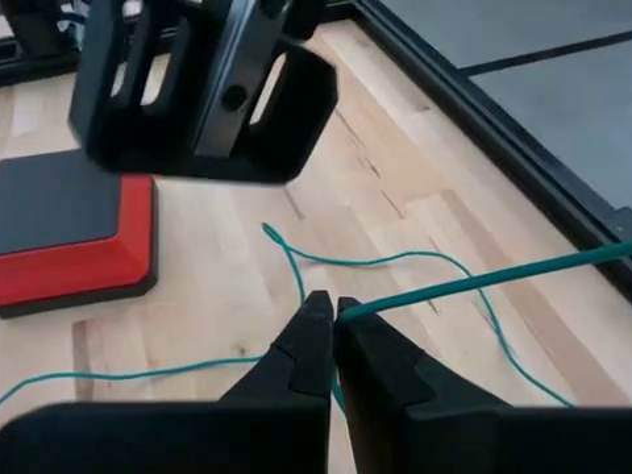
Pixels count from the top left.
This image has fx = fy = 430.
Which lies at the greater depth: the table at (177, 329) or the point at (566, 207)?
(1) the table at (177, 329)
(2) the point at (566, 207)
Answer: 2
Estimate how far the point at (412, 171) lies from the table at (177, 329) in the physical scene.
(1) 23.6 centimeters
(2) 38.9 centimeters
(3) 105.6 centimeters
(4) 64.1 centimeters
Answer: 1
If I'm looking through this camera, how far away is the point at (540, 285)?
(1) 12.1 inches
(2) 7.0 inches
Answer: 1
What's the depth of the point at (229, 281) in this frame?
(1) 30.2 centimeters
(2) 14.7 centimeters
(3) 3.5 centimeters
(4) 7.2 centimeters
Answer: 1
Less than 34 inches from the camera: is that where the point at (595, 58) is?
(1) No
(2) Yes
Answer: 1
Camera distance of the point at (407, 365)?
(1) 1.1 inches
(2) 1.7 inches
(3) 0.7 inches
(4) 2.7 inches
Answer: 4
